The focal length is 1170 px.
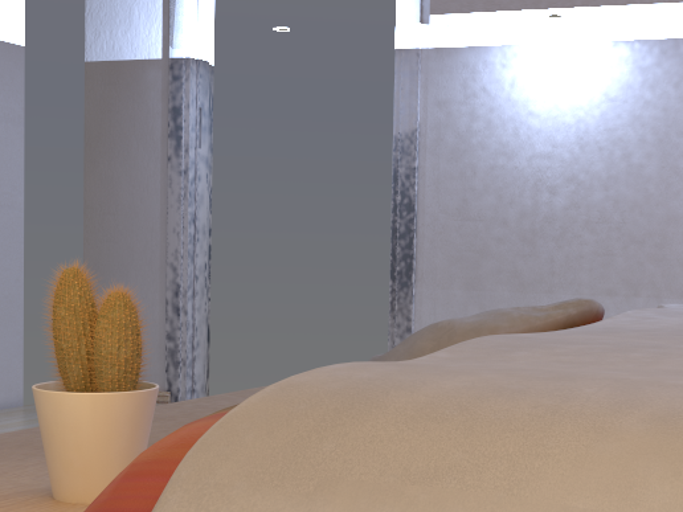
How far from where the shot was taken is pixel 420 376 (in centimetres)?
93

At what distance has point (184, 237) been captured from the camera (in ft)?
14.9

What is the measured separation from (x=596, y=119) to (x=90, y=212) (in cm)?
205

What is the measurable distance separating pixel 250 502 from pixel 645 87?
318 centimetres

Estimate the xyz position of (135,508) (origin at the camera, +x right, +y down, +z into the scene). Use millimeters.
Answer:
(-147, 183, 857)

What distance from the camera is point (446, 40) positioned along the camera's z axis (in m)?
4.05

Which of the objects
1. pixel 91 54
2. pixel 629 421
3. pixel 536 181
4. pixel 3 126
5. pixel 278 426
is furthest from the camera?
pixel 91 54

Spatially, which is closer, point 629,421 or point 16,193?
point 629,421

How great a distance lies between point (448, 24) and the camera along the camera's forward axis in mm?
3983

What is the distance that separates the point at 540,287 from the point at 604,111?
61 centimetres

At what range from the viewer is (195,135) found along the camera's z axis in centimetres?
456

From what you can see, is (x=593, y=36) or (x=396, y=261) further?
(x=396, y=261)

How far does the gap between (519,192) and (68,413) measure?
2.75 metres

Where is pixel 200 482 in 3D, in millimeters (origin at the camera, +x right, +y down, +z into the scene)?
(-99, 161, 840)

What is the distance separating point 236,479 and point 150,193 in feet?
12.7

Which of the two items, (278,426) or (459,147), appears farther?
(459,147)

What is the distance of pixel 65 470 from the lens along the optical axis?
1376 millimetres

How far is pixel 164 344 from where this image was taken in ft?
15.0

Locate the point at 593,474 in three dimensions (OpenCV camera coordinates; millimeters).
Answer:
(164, 142, 746)

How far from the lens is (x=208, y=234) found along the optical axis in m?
4.68

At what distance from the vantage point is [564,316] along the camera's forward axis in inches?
74.0

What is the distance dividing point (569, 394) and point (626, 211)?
3016 millimetres

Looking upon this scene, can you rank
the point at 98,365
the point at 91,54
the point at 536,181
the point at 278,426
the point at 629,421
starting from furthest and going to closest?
the point at 91,54 > the point at 536,181 > the point at 98,365 > the point at 278,426 > the point at 629,421
